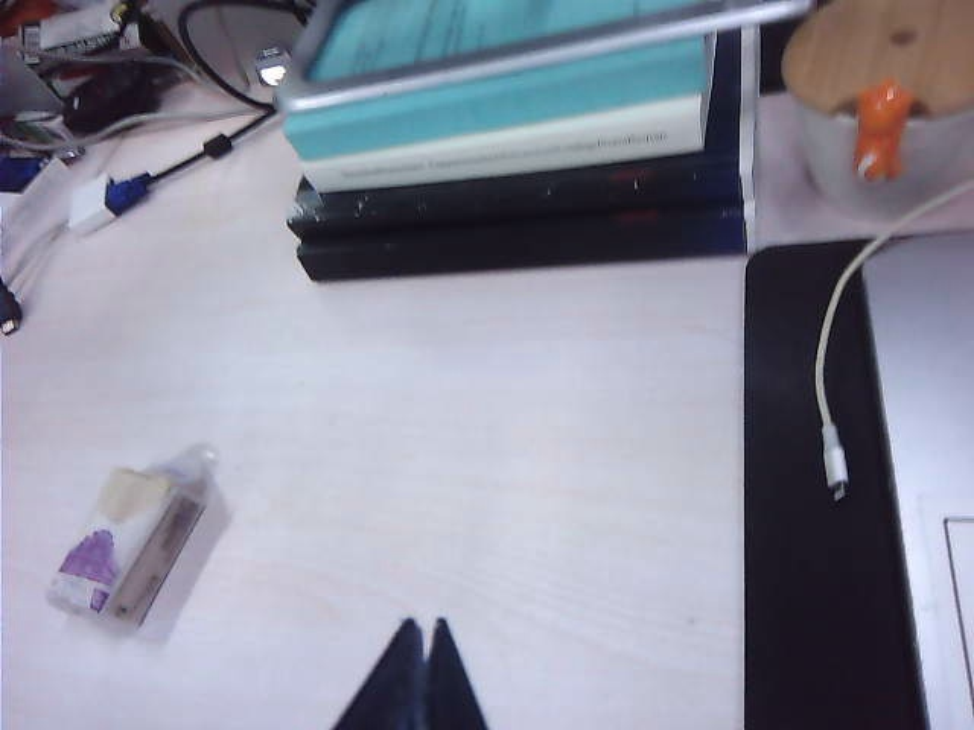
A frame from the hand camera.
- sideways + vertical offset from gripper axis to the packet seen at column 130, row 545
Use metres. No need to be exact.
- left 0.19 meters, down 0.20 meters
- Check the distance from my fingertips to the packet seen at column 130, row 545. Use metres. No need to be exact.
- around 0.34 meters
